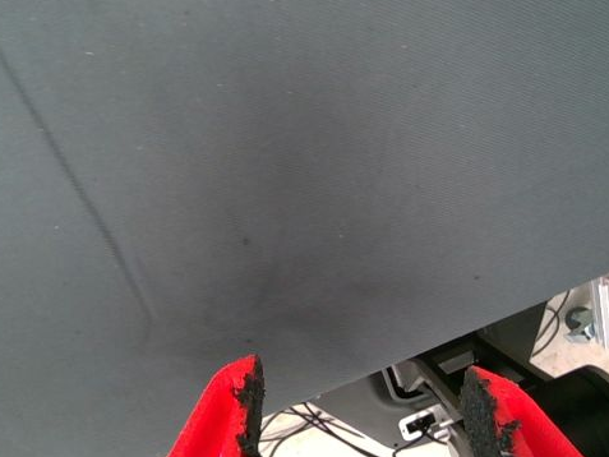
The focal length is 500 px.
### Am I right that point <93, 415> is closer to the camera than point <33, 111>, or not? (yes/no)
No

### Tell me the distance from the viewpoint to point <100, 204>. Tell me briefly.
I'd say 7.2 inches.

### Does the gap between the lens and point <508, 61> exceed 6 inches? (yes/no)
Yes

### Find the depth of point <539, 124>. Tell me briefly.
It's 8.0 inches away.

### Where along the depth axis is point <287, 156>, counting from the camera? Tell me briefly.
Estimated at 7.5 inches.

